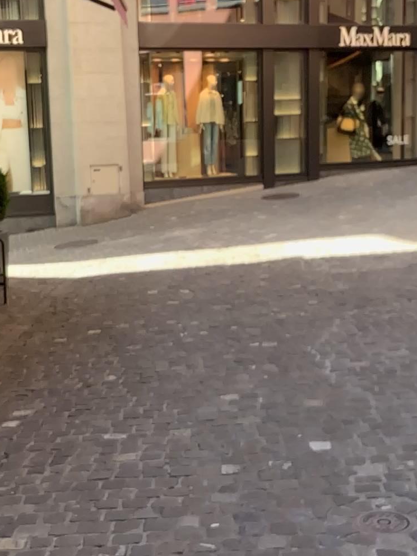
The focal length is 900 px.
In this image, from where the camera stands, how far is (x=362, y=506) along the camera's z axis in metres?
3.10

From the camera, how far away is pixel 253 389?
4.63 m

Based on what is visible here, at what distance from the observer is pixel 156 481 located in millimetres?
3488

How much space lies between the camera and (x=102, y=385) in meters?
4.94

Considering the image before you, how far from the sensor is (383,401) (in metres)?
4.24

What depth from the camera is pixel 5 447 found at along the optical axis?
4035 mm

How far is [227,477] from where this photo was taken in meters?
3.48
